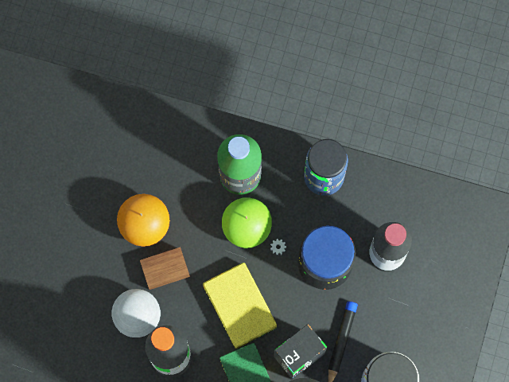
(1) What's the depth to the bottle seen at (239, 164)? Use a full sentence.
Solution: From the viewpoint of this photo, the bottle seen at (239, 164) is 2.35 metres away.
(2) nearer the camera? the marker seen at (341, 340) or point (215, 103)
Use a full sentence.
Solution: Between the marker seen at (341, 340) and point (215, 103), the one that comes first in depth is the marker seen at (341, 340).
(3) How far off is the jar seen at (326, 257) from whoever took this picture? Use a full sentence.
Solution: Seen from the camera, the jar seen at (326, 257) lies at a depth of 2.36 metres.
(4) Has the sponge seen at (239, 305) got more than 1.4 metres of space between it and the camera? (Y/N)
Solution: Y
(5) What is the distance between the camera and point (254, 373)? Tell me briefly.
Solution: In camera coordinates, point (254, 373) has a depth of 2.41 metres.
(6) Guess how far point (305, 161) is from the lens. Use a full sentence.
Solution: Judging by eye, point (305, 161) is 2.40 metres from the camera.
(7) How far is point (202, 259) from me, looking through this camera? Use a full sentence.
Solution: From the viewpoint of this photo, point (202, 259) is 2.47 metres away.
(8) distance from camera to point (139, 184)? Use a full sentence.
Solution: Relative to the camera, point (139, 184) sits at a depth of 2.49 metres.
